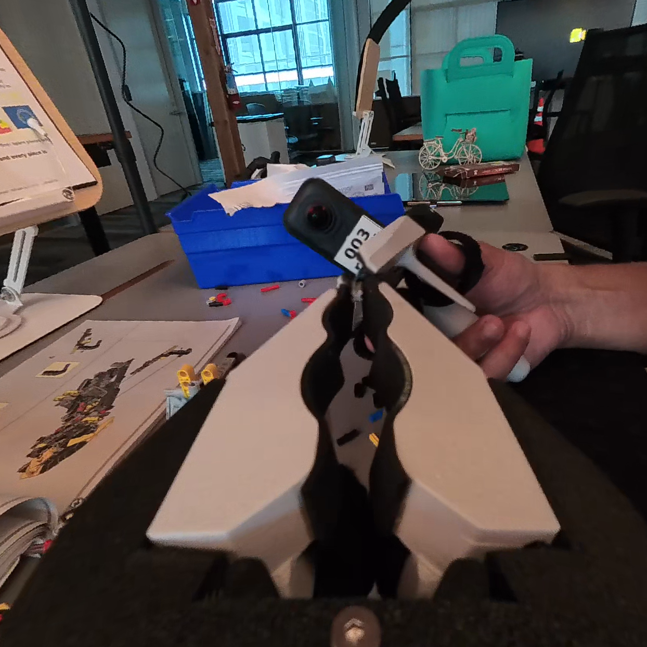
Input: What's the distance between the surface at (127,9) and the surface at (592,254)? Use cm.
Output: About 580.3 cm apart.
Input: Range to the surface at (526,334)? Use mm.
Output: 241 mm.
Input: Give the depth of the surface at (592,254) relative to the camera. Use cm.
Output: Maybe 112.5 cm.
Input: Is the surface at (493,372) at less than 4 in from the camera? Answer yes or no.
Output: no
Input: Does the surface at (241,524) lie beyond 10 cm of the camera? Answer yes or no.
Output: no
